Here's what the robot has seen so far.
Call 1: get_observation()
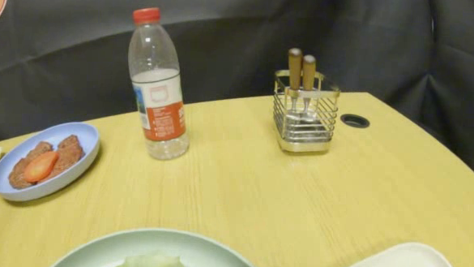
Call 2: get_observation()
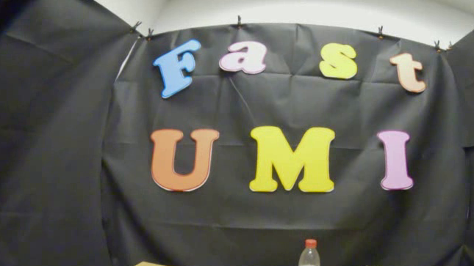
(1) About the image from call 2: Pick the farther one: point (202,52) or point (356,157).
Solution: Point (202,52)
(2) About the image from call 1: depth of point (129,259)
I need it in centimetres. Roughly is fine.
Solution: Around 18 cm
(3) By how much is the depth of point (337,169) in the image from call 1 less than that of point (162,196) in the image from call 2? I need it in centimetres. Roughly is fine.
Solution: 63 cm
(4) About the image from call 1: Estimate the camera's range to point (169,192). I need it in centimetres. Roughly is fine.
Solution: Around 29 cm
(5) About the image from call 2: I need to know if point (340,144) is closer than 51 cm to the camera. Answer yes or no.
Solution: No
